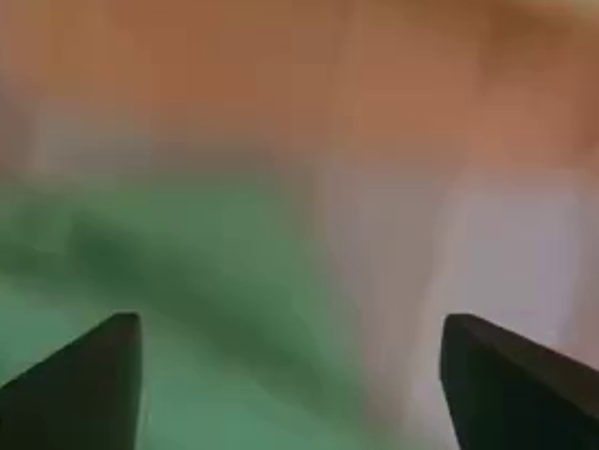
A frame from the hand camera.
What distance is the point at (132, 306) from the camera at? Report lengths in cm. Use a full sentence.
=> The distance from the camera to the point at (132, 306) is 23.2 centimetres.
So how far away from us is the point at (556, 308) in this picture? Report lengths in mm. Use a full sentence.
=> The camera is separated from the point at (556, 308) by 240 millimetres.
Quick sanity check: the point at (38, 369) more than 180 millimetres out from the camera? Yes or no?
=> No
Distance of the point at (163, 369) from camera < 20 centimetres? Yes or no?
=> No
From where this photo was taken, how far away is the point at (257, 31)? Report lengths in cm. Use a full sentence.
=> Relative to the camera, the point at (257, 31) sits at a depth of 22.8 centimetres.
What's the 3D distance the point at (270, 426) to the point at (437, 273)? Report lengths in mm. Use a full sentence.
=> The point at (437, 273) lies at a distance from the point at (270, 426) of about 75 millimetres.
